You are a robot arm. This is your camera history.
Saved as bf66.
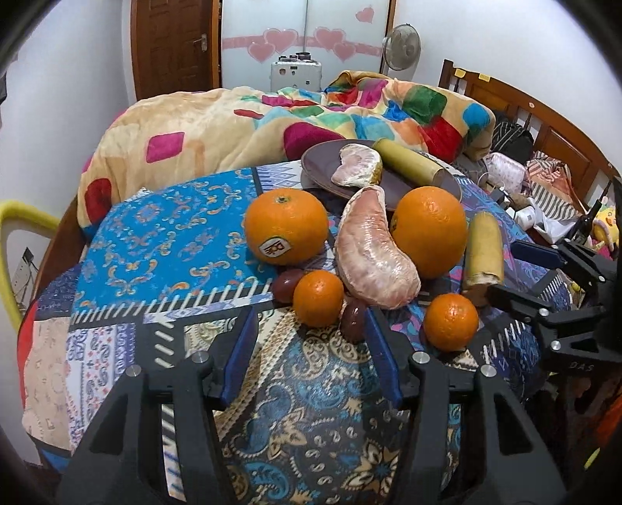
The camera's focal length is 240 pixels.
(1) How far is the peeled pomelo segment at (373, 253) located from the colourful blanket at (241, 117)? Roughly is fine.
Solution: 51 centimeters.
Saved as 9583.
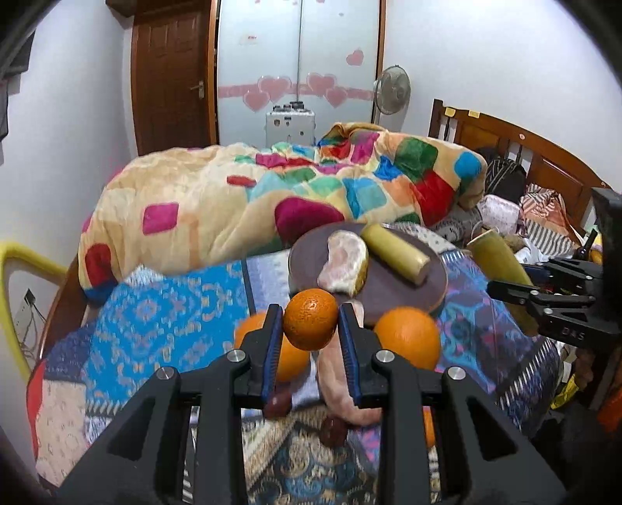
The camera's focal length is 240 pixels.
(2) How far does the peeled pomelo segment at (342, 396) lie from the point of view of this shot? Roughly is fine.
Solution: 15 centimeters.
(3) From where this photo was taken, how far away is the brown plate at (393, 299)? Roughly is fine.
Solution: 25 centimeters.
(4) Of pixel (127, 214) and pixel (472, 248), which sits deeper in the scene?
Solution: Pixel (127, 214).
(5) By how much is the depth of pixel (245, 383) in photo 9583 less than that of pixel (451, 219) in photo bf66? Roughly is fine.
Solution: 7 centimeters.
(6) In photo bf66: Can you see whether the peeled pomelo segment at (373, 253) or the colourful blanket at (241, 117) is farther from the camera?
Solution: The colourful blanket.
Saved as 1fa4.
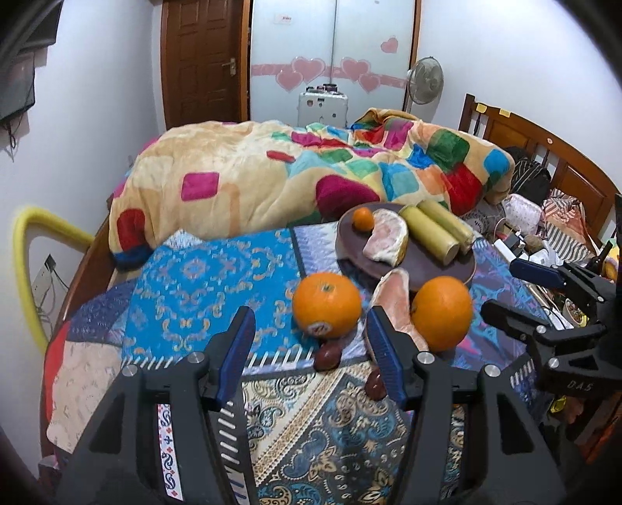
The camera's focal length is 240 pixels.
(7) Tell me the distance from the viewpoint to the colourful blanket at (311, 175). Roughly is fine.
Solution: 49 centimeters.
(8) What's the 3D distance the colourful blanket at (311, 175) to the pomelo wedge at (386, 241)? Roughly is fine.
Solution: 27 centimeters.
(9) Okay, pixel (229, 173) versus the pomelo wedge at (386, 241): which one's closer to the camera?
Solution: The pomelo wedge at (386, 241).
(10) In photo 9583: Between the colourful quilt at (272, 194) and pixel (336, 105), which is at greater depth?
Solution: Pixel (336, 105).
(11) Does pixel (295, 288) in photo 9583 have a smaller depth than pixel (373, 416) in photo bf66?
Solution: No.
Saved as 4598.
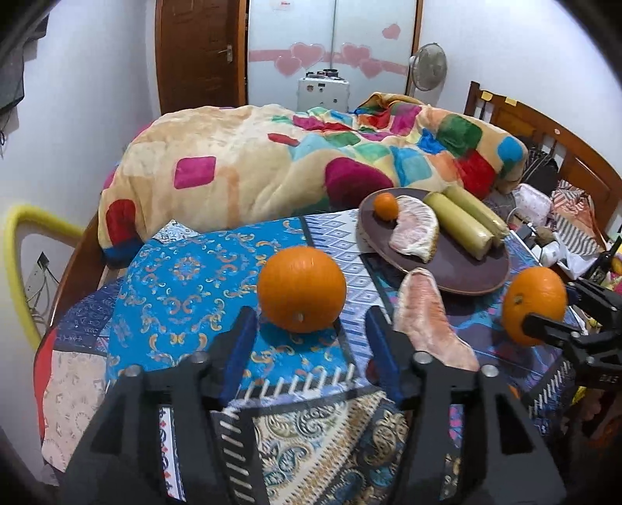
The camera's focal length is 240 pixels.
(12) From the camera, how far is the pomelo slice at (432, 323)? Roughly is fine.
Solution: 15 centimeters.
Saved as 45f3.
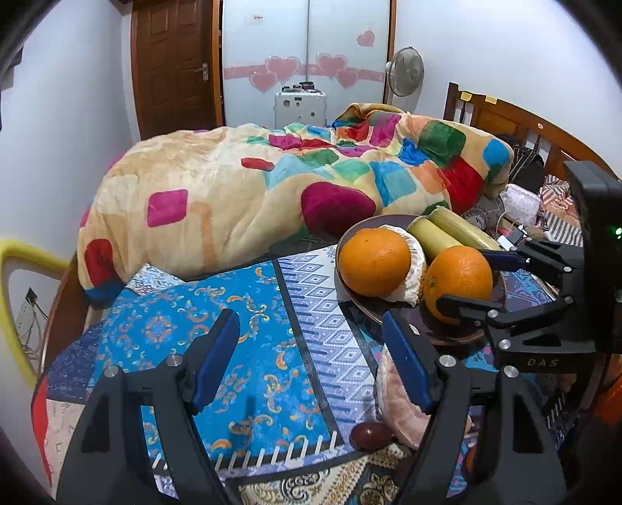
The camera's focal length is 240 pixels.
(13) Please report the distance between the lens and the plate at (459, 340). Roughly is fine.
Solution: 16 centimeters.
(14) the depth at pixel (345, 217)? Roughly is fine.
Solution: 43 centimeters.
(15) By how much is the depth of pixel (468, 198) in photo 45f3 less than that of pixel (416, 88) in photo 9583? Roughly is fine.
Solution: 92 centimeters.
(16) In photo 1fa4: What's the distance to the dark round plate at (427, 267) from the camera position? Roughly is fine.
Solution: 28 centimeters.
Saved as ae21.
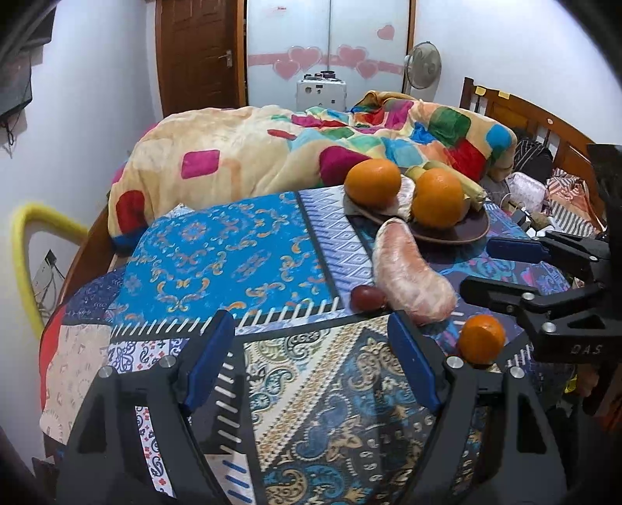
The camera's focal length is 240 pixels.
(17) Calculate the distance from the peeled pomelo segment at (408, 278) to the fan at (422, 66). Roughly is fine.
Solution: 189 centimeters.
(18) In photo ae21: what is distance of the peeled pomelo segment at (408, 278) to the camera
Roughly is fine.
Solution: 17 centimeters.
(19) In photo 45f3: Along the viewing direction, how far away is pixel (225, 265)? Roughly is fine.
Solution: 39 centimeters.
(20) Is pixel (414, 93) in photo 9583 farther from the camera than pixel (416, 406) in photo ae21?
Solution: Yes.
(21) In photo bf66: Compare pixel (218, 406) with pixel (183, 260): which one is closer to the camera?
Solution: Pixel (218, 406).
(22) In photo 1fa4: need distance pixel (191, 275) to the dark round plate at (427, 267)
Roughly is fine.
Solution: 29 centimeters.
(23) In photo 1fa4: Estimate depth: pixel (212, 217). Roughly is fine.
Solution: 47 centimeters.
